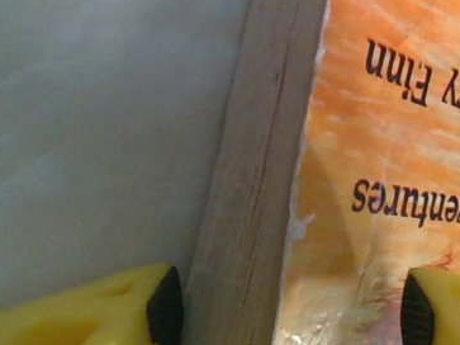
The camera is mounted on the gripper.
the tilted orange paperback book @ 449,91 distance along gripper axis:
0.023 metres
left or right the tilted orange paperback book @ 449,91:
right
